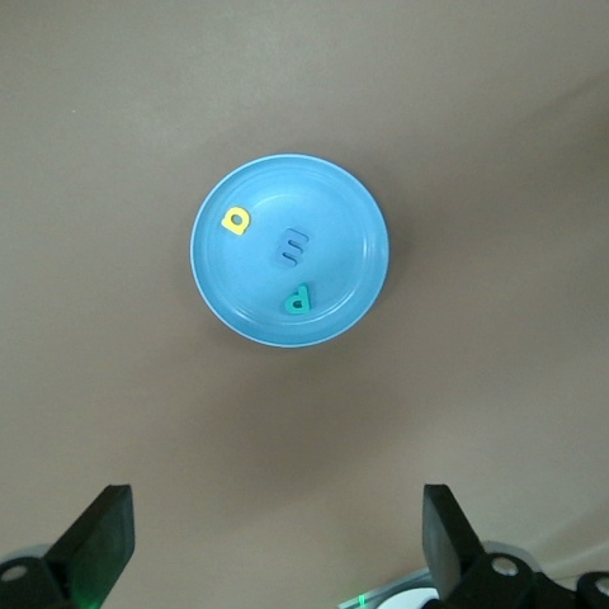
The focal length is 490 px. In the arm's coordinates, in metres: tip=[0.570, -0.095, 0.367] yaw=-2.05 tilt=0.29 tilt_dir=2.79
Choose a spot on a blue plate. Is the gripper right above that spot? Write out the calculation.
Blue plate: at (291, 237)
Spot straight below the gripper: (285, 242)
Gap right in the image ≈ 0.006 m
Gap up in the image ≈ 0.004 m
Image right, in the arm's axes = (cos(yaw), sin(yaw)) = (cos(-2.05), sin(-2.05)) = (-0.461, -0.887)
Image up, in the arm's axes = (-sin(yaw), cos(yaw)) = (0.887, -0.461)
Move = gap right × image right + gap up × image up = 0.006 × (-0.461, -0.887) + 0.004 × (0.887, -0.461) = (0.001, -0.007) m
Target = tip + move = (0.570, -0.095) + (0.001, -0.007) = (0.571, -0.102) m
Distance to move = √(0.001² + (-0.007)²) = 0.007 m
Lined up (within 0.02 m)? 0.007 < 0.02, so yes
